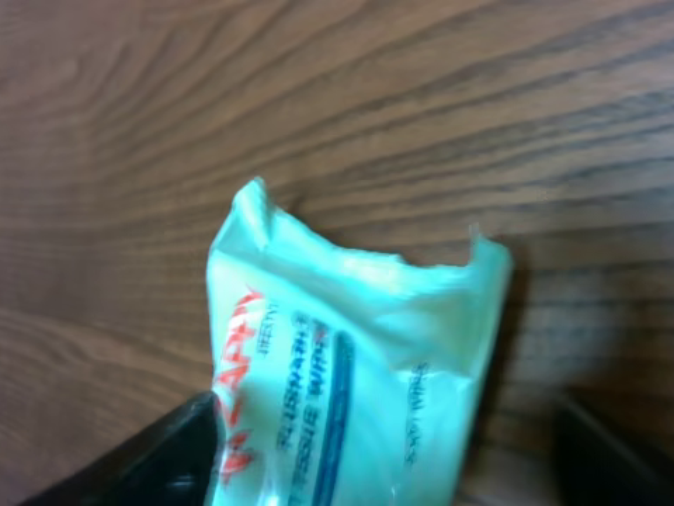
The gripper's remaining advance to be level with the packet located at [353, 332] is 13 mm.
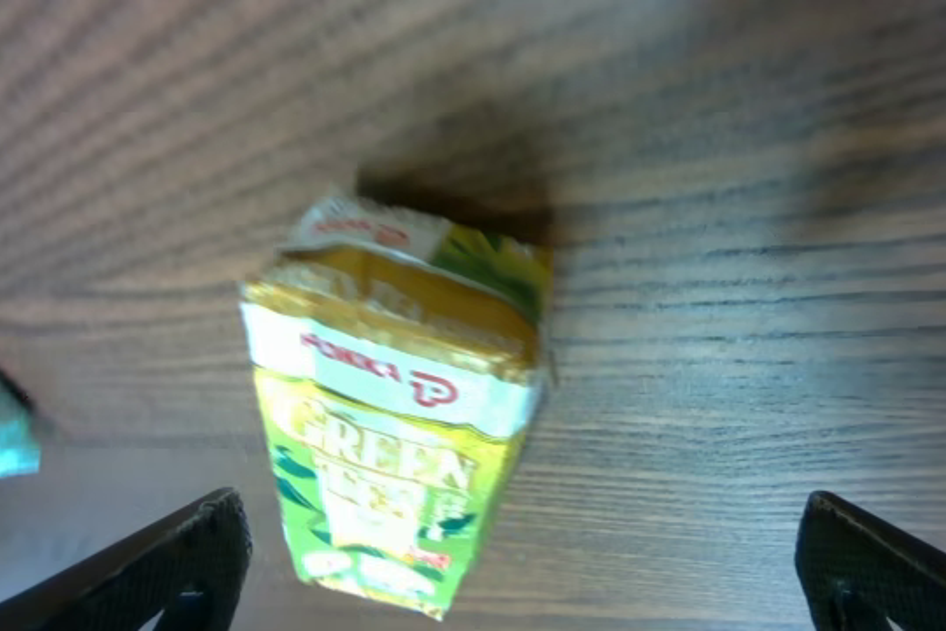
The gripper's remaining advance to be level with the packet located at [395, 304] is 19 mm.
